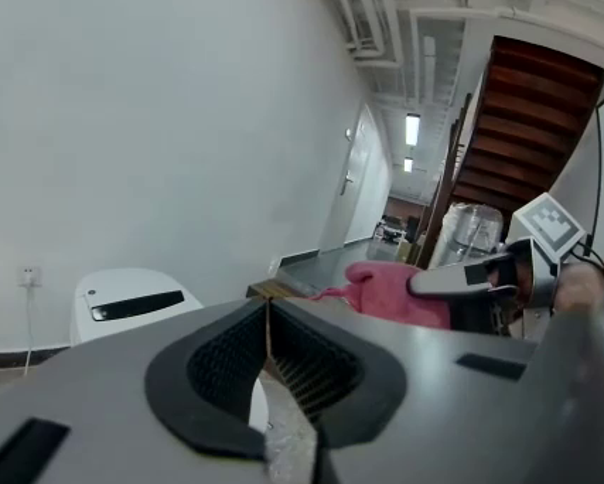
1. Depth estimate for the surface at <208, 224>, please. (in cm) Format: JSON
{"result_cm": 99.7}
2. How far away does the surface at <120, 255> sit from the point where this was shot (cm)? Format: JSON
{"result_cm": 65.7}
3. checking depth order, the surface at <111, 149> or the surface at <252, 255> nearer the camera? Format: JSON
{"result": "surface at <111, 149>"}
